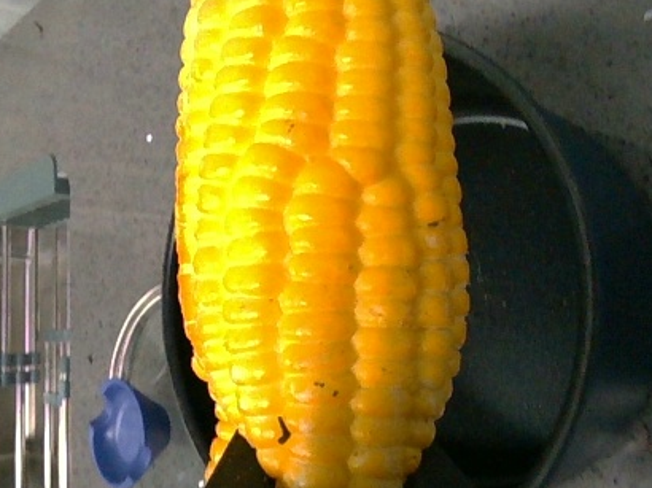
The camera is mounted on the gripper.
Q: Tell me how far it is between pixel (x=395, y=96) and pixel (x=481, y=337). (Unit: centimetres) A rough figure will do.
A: Approx. 18 centimetres
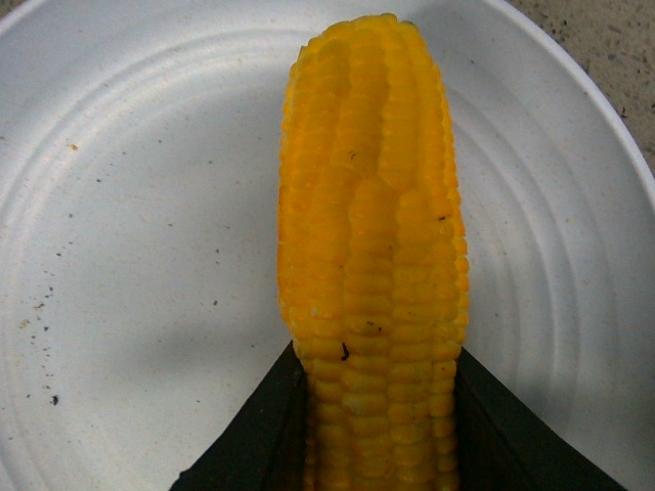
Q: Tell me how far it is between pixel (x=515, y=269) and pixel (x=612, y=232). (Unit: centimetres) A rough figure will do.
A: Approx. 3 centimetres
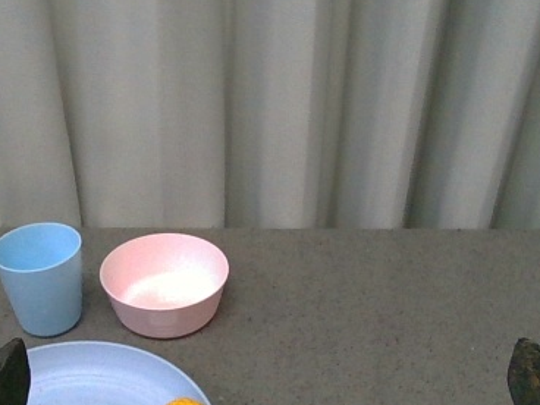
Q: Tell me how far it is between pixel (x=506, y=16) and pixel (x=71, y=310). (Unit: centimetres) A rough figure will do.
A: Approx. 51 centimetres
